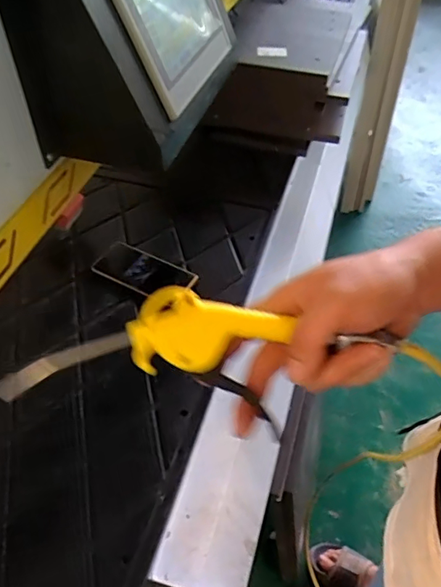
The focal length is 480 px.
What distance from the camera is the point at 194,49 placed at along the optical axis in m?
0.55

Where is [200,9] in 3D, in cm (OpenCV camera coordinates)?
(-2.4, -34.6, 59.3)

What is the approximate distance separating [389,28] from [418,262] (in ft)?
5.72

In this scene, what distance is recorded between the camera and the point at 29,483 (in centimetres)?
56.9

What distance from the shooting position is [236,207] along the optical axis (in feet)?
3.14

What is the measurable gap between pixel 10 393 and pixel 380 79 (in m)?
1.92

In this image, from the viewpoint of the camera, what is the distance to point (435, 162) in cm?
263.9

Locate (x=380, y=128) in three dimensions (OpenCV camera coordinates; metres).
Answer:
(0.678, -0.697, 2.051)

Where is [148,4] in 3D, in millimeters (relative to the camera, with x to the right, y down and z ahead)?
(-72, -287, 483)

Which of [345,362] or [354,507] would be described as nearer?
[345,362]

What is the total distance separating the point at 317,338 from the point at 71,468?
1.357 feet

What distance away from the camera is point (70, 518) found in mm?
552

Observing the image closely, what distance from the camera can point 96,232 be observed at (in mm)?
890

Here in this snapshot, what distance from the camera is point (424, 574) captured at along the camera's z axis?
0.43 meters

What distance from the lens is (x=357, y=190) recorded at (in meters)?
2.26

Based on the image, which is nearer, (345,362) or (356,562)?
(345,362)

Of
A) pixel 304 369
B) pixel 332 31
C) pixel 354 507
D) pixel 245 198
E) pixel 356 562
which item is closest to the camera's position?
pixel 304 369

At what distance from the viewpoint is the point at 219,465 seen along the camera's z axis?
618 millimetres

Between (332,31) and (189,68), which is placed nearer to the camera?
(189,68)

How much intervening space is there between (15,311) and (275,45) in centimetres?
77.2

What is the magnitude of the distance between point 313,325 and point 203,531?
1.246 ft

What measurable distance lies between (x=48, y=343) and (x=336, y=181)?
813 mm

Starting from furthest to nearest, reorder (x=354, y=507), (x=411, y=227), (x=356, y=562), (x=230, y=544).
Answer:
(x=411, y=227) → (x=354, y=507) → (x=356, y=562) → (x=230, y=544)
